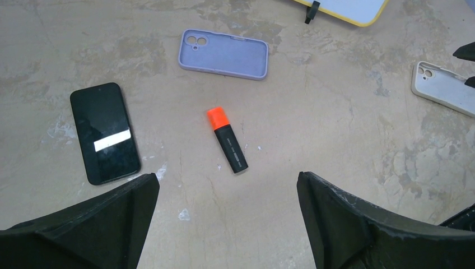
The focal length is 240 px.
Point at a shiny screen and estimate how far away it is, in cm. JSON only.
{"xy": [105, 133], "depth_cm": 34.6}
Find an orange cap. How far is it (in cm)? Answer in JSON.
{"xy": [219, 119], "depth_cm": 37.1}
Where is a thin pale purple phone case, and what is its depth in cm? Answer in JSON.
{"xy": [223, 54], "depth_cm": 41.9}
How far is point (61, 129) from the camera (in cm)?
34.6
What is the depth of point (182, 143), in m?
0.369
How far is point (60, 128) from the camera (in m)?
0.346
